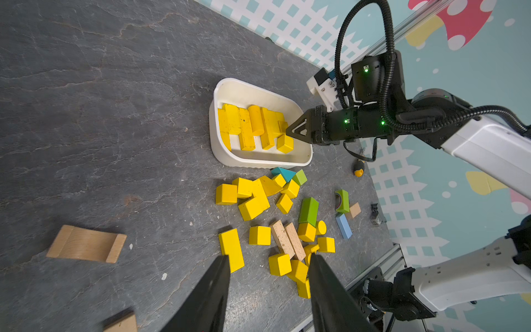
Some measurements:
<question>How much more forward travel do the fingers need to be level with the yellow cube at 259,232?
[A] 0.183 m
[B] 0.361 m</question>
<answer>A</answer>
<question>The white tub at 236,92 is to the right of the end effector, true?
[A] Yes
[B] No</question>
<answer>B</answer>
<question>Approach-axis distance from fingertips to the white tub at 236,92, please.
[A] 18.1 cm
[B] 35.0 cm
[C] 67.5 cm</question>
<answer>B</answer>
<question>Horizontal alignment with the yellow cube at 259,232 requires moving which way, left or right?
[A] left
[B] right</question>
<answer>A</answer>
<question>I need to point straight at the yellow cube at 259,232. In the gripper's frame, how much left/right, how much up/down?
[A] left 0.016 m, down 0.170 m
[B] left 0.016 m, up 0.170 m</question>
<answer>A</answer>
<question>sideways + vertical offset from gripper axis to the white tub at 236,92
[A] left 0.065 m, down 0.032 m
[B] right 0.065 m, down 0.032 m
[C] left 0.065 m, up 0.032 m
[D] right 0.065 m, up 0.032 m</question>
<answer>C</answer>
